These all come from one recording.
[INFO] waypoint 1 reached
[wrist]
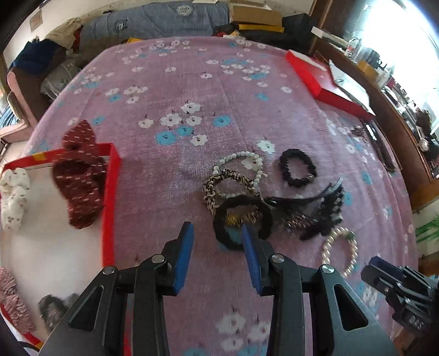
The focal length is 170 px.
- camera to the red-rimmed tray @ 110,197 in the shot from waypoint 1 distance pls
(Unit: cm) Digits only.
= 13.7
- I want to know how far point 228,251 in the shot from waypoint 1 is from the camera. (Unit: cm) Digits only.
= 14.9
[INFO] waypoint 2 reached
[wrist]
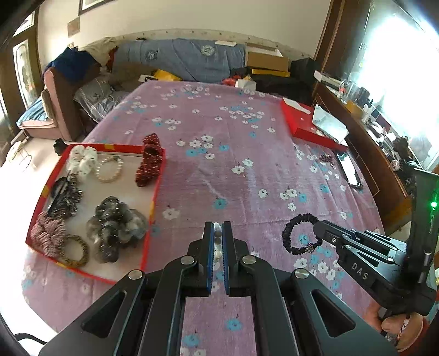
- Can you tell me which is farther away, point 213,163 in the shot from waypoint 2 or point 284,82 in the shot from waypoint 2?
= point 284,82 in the shot from waypoint 2
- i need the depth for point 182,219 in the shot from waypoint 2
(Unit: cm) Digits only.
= 27.6
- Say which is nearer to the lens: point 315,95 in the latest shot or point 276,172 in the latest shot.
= point 276,172 in the latest shot
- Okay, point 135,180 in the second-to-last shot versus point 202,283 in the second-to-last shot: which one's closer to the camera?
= point 202,283 in the second-to-last shot
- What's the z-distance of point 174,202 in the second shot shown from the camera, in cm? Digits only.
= 29.3
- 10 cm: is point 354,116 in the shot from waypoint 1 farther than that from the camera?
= yes
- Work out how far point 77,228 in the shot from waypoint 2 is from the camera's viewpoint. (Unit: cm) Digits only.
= 21.3
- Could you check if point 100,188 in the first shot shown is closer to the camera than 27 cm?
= yes
